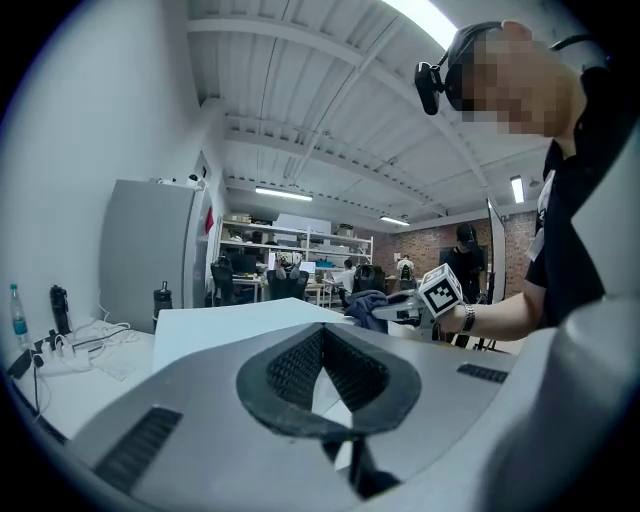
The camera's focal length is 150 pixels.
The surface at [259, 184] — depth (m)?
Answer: About 3.27 meters
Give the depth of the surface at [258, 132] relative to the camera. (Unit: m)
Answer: About 1.76 meters
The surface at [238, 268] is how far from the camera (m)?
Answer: About 2.77 meters
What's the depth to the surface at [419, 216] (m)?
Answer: About 4.29 meters
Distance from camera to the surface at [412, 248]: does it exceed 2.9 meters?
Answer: Yes
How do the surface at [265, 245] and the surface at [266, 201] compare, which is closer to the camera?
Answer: The surface at [265, 245]
